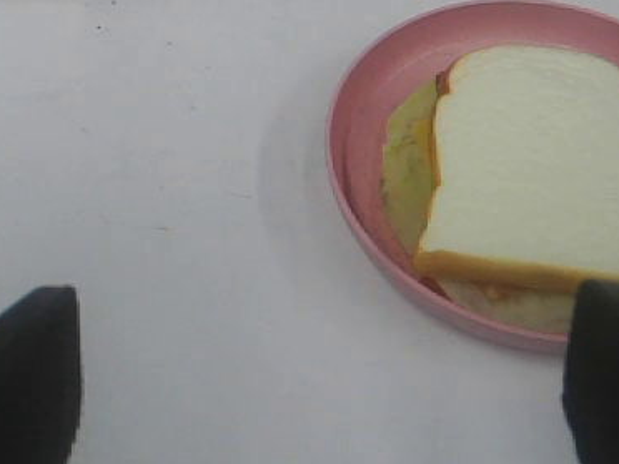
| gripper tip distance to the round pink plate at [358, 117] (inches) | 12.7 |
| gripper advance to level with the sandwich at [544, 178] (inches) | 9.2 |
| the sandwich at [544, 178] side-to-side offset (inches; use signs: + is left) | -4.1 |
